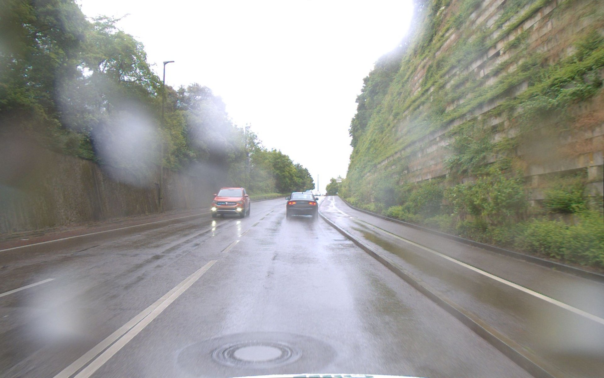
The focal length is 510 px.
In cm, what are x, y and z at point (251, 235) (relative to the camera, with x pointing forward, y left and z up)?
(1755, 190, -162)

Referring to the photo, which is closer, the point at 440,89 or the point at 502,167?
the point at 502,167

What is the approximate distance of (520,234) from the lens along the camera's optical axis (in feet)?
37.8

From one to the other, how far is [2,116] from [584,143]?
612 inches

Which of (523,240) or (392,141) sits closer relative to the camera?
(523,240)

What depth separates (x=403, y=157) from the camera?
27.6 m

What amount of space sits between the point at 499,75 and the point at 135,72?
1964 centimetres

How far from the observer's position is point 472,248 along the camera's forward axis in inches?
492

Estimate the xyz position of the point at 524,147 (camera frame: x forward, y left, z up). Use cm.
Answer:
(1359, -583, 99)

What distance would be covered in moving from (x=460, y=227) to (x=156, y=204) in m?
17.6

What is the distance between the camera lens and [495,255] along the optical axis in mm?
11192

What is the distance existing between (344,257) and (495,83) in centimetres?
938

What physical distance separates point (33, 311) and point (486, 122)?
47.3 ft

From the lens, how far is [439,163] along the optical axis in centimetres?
2149

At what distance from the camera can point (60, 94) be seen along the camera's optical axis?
71.5ft

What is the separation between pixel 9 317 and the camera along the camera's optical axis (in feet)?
20.1

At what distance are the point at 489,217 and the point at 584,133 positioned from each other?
140 inches

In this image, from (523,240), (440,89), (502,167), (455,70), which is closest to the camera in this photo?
(523,240)

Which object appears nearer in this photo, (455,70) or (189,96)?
(455,70)

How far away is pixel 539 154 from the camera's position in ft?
42.2

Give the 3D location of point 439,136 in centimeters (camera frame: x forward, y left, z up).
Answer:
(2250, -587, 208)

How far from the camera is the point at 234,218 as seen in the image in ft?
88.3

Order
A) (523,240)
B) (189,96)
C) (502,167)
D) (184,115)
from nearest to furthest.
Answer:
(523,240) < (502,167) < (184,115) < (189,96)
